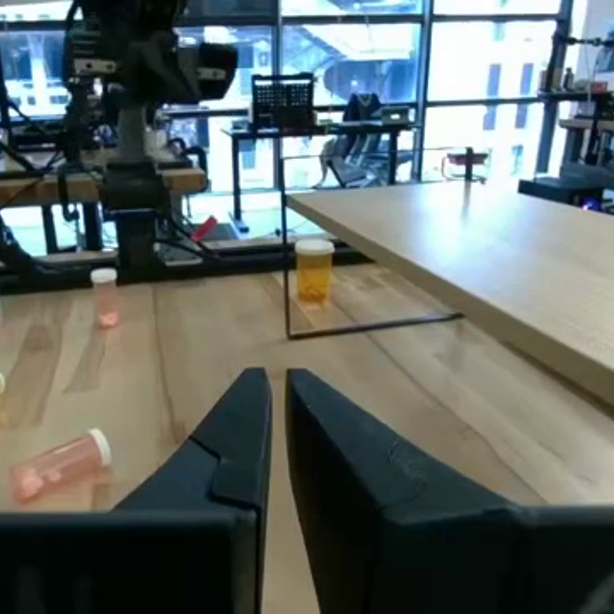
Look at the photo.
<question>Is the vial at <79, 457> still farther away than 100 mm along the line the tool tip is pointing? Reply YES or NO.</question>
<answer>YES</answer>
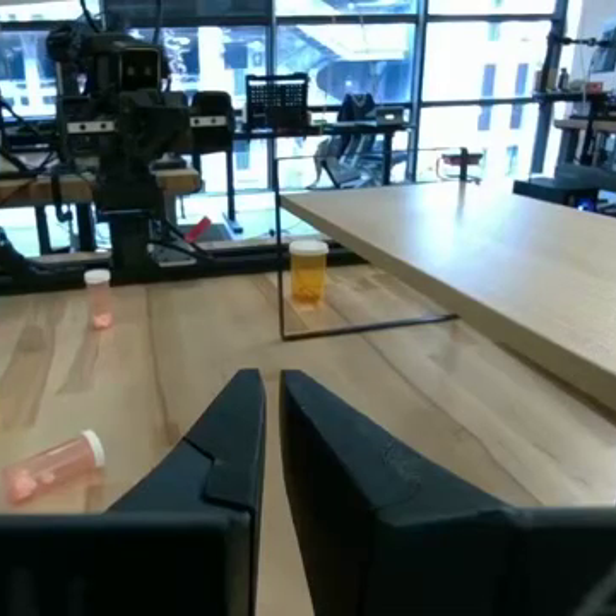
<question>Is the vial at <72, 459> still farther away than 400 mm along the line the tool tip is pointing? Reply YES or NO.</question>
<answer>NO</answer>
